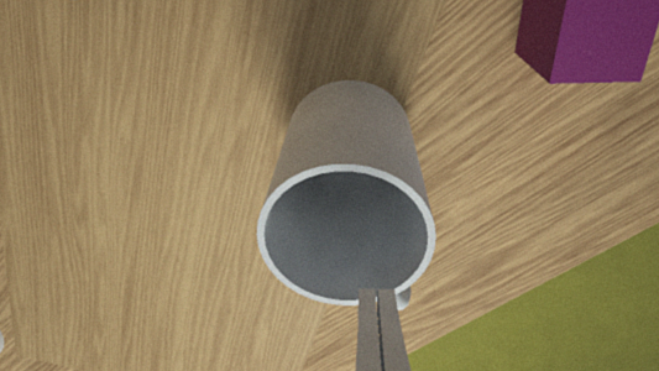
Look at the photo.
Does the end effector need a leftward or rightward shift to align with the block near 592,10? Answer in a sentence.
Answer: To center on the block near 592,10, the arm must translate right.
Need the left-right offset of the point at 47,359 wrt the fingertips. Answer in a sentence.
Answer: Taken left-right from the claw, the point at 47,359 is located 26.5 centimetres left.
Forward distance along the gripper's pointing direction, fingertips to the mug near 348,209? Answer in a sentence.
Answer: Projected onto the approach axis, the distance from the fingertips to the mug near 348,209 comes to 9.8 centimetres.
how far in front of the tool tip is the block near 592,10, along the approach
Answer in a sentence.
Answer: The gripper's remaining advance to be level with the block near 592,10 is 7.3 centimetres.
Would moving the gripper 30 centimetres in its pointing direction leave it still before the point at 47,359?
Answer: No.
